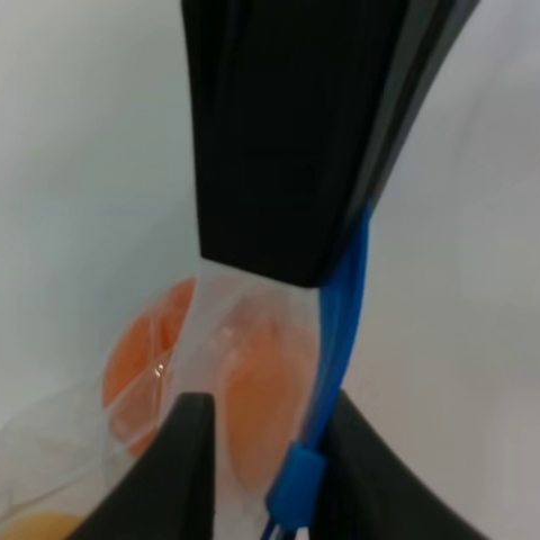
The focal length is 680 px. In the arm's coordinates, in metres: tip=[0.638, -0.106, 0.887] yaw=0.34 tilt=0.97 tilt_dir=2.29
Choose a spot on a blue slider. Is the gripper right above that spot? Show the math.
Blue slider: at (295, 480)
Where the gripper would land: (416, 507)
Offset right in the picture ≈ 0.010 m, ignoring height (the point only appears left of the landing spot because of the viewpoint)
Offset up in the picture ≈ -0.010 m, ignoring height (the point only appears above the landing spot because of the viewpoint)
Picture right, in the arm's axes = (cos(yaw), sin(yaw)) = (cos(0.34), sin(0.34)) = (0.943, 0.333)
Picture up, in the arm's axes = (-sin(yaw), cos(yaw)) = (-0.333, 0.943)
Move = offset right * picture right + offset up * picture up = 0.010 * (0.943, 0.333) + (-0.010) * (-0.333, 0.943) = (0.013, -0.006) m
New position = tip + move = (0.638, -0.106) + (0.013, -0.006) = (0.651, -0.112) m
Distance to move = sqrt(0.013^2 + (-0.006)^2) = 0.014 m
Lined up (within 0.02 m)? 0.014 < 0.02, so yes
